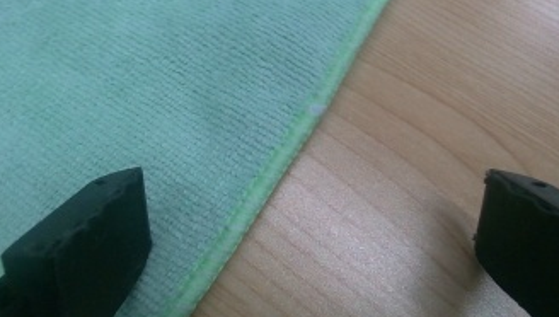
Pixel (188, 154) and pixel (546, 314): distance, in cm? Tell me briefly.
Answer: Looks like 9.3 centimeters.
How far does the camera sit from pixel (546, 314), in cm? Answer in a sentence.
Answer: It's 6.9 centimeters away.
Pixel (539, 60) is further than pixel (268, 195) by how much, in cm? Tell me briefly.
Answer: Just about 2.0 centimeters.
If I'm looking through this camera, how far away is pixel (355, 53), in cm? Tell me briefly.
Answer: Looks like 12.6 centimeters.
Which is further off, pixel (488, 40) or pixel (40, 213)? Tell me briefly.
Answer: pixel (488, 40)
